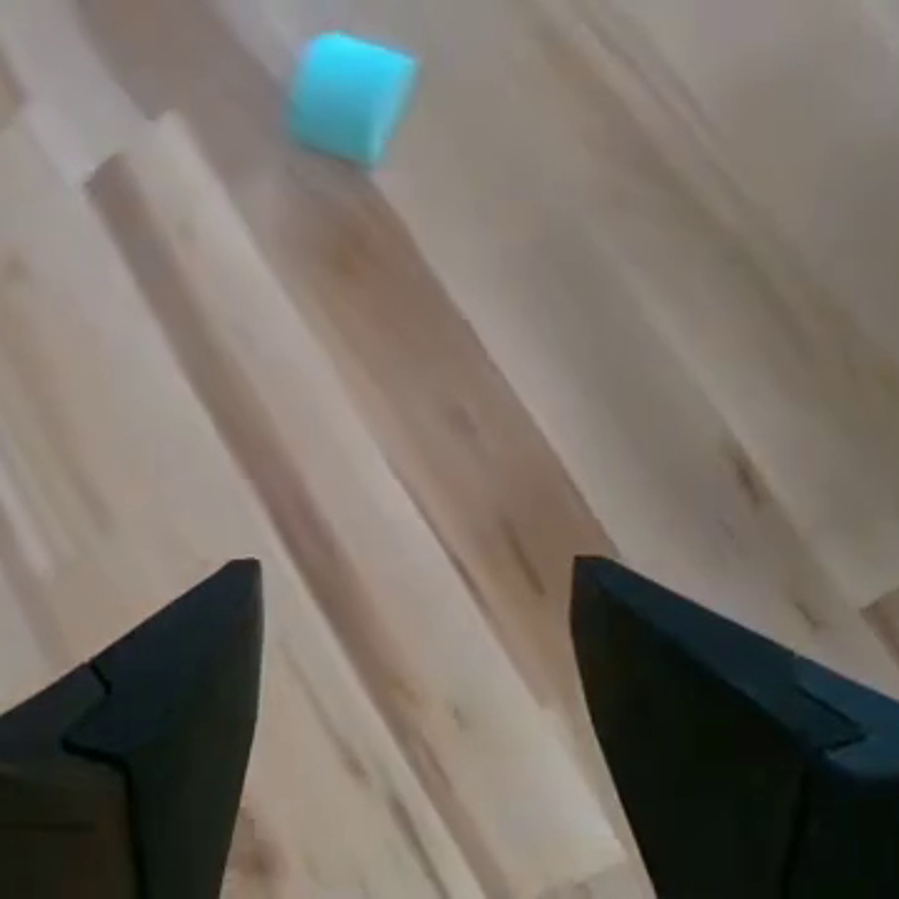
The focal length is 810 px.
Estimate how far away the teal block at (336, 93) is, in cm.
25.1
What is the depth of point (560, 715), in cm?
23.8
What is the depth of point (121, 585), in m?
0.282
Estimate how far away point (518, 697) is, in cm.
24.2
